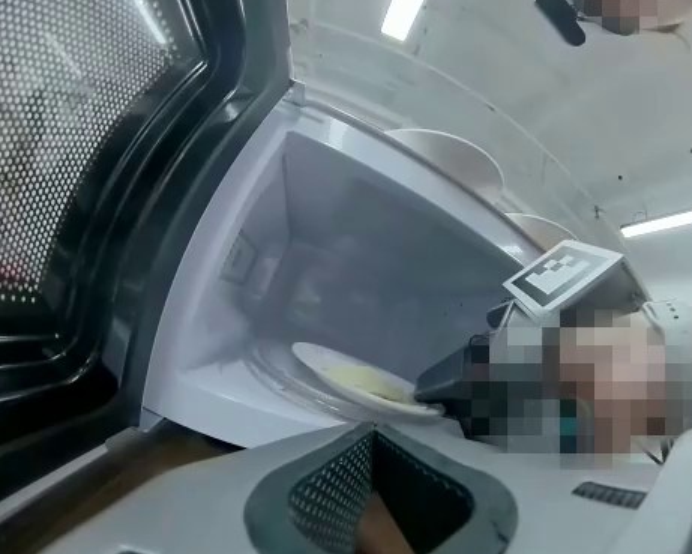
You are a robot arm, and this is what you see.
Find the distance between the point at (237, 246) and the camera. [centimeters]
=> Somewhere near 23.5 cm.
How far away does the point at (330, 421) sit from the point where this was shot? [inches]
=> About 5.2 in from the camera.
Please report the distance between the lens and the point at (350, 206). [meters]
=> 0.220 m.
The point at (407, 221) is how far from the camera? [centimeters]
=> Somewhere near 20.3 cm.
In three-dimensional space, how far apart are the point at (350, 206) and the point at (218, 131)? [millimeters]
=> I'd say 139 mm.
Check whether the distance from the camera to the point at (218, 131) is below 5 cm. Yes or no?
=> no
